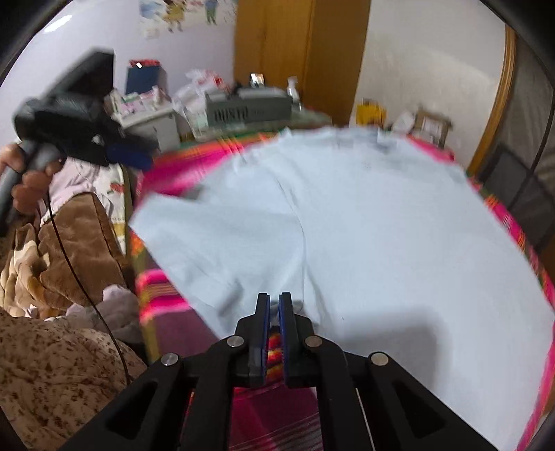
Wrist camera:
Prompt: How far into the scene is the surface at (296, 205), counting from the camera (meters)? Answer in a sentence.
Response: The distance between the lens and the surface at (296, 205) is 0.21 m.

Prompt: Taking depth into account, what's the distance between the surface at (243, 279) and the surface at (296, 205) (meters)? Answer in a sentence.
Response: Taking depth into account, the surface at (243, 279) and the surface at (296, 205) are 0.09 m apart.

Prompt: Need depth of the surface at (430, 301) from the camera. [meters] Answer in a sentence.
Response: From the lens, the surface at (430, 301) is about 0.15 m away.

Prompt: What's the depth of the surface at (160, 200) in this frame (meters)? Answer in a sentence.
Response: The estimated depth of the surface at (160, 200) from the camera is 0.20 m.

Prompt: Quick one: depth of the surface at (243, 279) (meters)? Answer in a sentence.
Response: The surface at (243, 279) appears at a camera distance of 0.15 m.

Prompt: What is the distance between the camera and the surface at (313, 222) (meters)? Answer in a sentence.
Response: The picture puts the surface at (313, 222) at a depth of 0.20 m.

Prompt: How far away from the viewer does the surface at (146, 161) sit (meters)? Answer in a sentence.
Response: From the viewpoint of this photo, the surface at (146, 161) is 0.19 m away.

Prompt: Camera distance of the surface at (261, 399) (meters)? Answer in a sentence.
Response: In camera coordinates, the surface at (261, 399) has a depth of 0.10 m.

